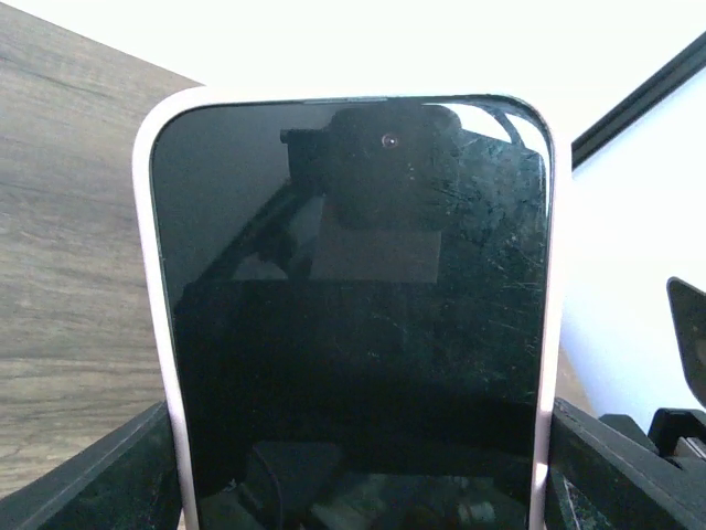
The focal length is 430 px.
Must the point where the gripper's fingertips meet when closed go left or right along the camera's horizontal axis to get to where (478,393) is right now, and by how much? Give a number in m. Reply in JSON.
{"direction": "right", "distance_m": 0.023}

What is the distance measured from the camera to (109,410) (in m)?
0.272

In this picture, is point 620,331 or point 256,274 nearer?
point 256,274

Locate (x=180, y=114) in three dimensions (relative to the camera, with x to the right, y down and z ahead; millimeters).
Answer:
(-31, -27, 76)

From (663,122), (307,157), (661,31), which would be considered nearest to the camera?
(307,157)

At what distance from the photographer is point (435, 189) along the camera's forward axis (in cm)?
7.7

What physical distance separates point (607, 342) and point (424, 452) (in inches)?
26.92

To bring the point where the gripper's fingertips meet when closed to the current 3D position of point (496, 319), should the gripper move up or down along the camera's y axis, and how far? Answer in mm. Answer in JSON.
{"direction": "up", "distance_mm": 25}

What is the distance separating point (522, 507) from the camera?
0.284 ft

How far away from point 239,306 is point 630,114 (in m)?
0.787

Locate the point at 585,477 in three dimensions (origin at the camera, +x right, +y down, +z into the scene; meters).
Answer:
(0.042, 0.039, 0.080)

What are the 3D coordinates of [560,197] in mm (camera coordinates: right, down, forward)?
(36, -13, 76)

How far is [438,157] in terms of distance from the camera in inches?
2.97

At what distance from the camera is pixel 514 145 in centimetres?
7.4

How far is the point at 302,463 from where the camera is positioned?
0.291ft

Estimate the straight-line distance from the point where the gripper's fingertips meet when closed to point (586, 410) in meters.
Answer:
0.613

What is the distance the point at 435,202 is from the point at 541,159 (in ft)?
0.064

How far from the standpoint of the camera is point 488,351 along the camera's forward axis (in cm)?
8.1

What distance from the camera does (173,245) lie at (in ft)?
0.265

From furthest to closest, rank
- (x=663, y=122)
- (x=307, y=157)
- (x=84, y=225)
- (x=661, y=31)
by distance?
1. (x=663, y=122)
2. (x=661, y=31)
3. (x=84, y=225)
4. (x=307, y=157)

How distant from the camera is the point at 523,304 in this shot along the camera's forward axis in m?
0.079

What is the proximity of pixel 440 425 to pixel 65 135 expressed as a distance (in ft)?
1.364

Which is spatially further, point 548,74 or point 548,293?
point 548,74

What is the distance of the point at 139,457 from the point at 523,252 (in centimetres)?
8.1

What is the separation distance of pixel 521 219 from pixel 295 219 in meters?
0.041

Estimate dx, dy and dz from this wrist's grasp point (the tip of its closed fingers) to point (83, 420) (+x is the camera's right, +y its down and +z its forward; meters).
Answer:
(-0.168, 0.058, 0.166)
